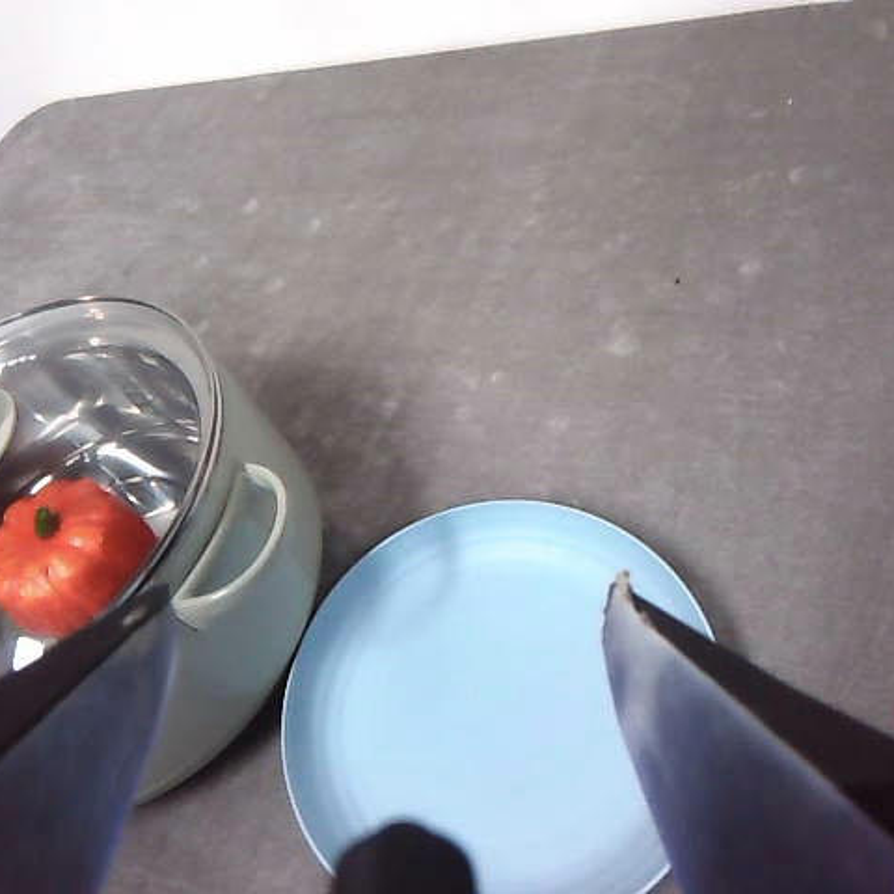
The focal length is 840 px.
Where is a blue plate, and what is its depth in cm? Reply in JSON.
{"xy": [447, 699], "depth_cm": 40.1}
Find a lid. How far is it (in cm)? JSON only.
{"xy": [97, 390], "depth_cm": 48.5}
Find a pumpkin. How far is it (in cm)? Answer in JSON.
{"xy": [67, 544], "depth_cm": 40.1}
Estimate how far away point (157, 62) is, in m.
0.890
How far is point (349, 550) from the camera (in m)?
0.472
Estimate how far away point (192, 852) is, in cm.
40.1
